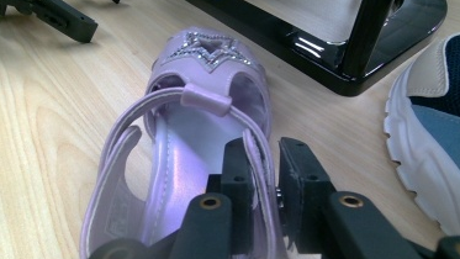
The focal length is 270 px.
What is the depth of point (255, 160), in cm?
8.9
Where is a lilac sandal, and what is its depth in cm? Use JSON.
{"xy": [206, 98], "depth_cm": 9.0}
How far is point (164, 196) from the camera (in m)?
0.115
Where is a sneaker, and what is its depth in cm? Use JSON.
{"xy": [443, 122], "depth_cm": 12.2}
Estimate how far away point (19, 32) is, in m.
0.249
